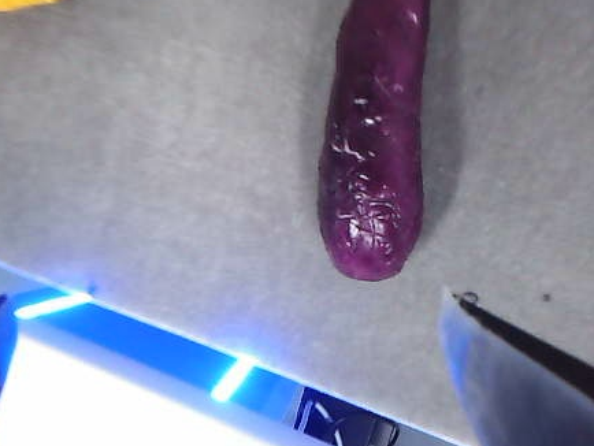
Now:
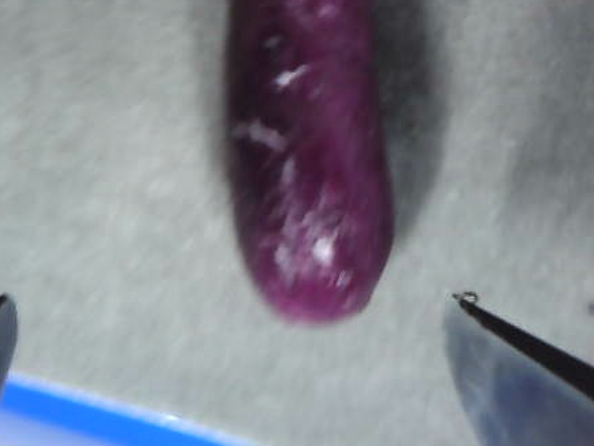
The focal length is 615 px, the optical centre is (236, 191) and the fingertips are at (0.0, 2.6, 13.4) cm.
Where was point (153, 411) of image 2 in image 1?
[233, 349]
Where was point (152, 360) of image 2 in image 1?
[239, 309]
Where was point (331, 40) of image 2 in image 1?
[398, 104]
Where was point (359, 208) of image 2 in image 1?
[403, 203]
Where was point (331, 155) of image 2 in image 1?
[390, 169]
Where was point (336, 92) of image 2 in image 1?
[397, 134]
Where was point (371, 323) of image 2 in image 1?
[398, 295]
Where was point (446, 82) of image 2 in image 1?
[463, 142]
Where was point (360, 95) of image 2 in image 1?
[411, 138]
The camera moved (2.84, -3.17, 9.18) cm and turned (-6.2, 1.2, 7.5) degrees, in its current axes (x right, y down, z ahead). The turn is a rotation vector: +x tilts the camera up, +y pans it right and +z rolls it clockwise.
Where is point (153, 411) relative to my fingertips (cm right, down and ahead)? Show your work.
In image 1: (233, 349)
Lens distortion: small
With the camera's turn undone = (233, 349) rotated by (6.2, -1.2, -7.5) degrees = (236, 280)
Disparity in y = 280 - 411 = -131 px
Pixels from centre = 280 - 191 = 89 px
Depth = (focal length * move down - pixels from centre * move ahead) / disparity = (615 * (-3.17) - 89 * 9.18) / (-131) = (-1949.55 - 817.02) / (-131) = -2766.57 / (-131) = 21.1 cm
Right of the camera = (x - centre x) * depth / focal length = (153 - 236) * 21.1 / 615 = -2.8 cm
Down from the camera = (y - centre y) * depth / focal length = (411 - 191) * 21.1 / 615 = 7.5 cm
Offset = (right, down, depth) - fingertips = (-2.8, 7.5, 21.1) - (0.0, 2.6, 13.4) = (-2.8, 4.9, 7.7) cm
Would the fingertips close on that exact spot? no
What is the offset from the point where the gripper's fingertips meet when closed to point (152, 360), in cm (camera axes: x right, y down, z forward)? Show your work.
In image 1: (239, 309)
Lens distortion: small
With the camera's turn undone = (239, 309) rotated by (6.2, -1.2, -7.5) degrees = (237, 241)
Disparity in y = 241 - 360 = -119 px
Pixels from centre = 241 - 191 = 50 px
Depth = (focal length * move down - pixels from centre * move ahead) / disparity = (615 * (-3.17) - 50 * 9.18) / (-119) = (-1949.55 - 459) / (-119) = -2408.55 / (-119) = 20.2 cm
Right of the camera = (x - centre x) * depth / focal length = (152 - 236) * 20.2 / 615 = -2.8 cm
Down from the camera = (y - centre y) * depth / focal length = (360 - 191) * 20.2 / 615 = 5.6 cm
Offset = (right, down, depth) - fingertips = (-2.8, 5.6, 20.2) - (0.0, 2.6, 13.4) = (-2.8, 3.0, 6.8) cm
Would the fingertips close on that exact spot? no
